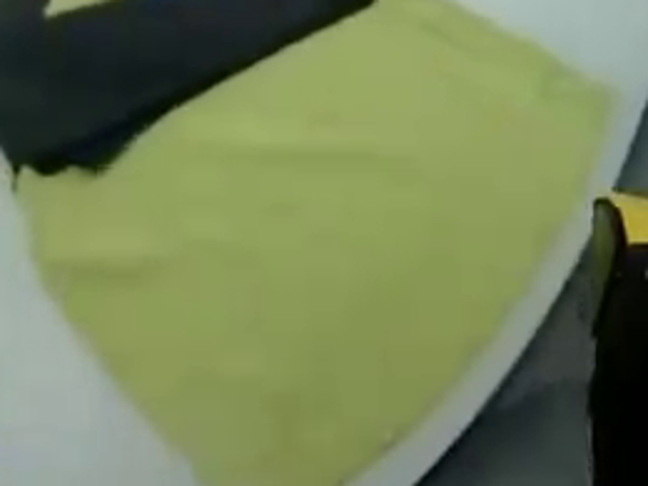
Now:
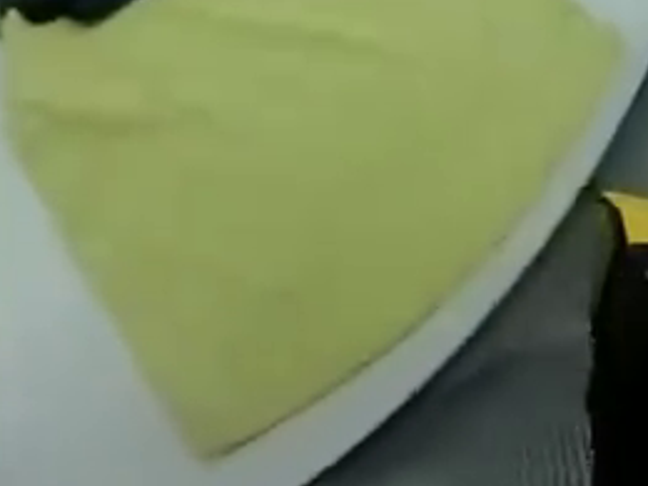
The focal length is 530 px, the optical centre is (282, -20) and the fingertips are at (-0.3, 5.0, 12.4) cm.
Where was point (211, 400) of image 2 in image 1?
out of view
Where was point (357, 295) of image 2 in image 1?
[376, 386]
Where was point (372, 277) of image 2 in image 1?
[388, 369]
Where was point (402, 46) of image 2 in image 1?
[396, 147]
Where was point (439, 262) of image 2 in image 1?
[450, 345]
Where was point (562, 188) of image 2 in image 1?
[564, 253]
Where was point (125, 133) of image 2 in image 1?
[145, 274]
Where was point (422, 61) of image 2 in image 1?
[417, 158]
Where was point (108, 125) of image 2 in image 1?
[129, 271]
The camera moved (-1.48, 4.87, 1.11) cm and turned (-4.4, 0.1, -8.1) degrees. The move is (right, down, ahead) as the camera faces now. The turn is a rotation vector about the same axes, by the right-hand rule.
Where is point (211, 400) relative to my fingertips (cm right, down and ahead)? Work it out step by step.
In image 1: out of view, so can't triangulate
Depth by eye ≈ 15.3 cm
Right of the camera ≈ -2.7 cm
Down from the camera ≈ 16.0 cm
From the fingertips = (right, down, depth) - fingertips = (-2.7, 16.0, 15.3) - (-0.3, 5.0, 12.4) = (-2.4, 11.0, 2.9) cm
If I closed now, would that point be between the fingertips? no
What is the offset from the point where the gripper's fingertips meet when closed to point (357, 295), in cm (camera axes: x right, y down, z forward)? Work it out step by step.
In image 1: (376, 386)
Lens distortion: too large to triangulate
Depth by eye ≈ 19.5 cm
Right of the camera ≈ 3.2 cm
Down from the camera ≈ 13.4 cm
From the fingertips = (right, down, depth) - fingertips = (3.2, 13.4, 19.5) - (-0.3, 5.0, 12.4) = (3.5, 8.4, 7.1) cm
If I closed now, would that point be between the fingertips? no
